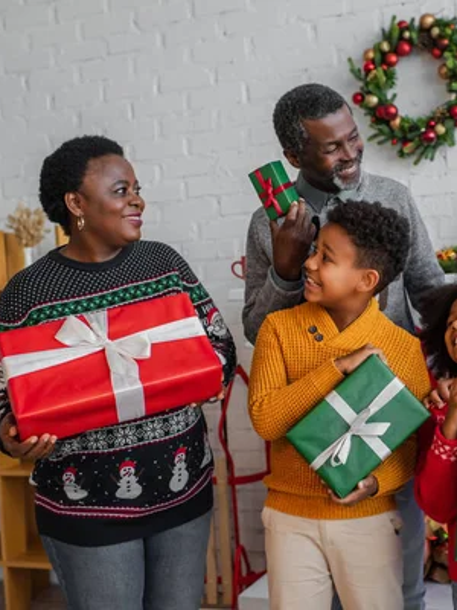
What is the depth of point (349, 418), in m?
1.427
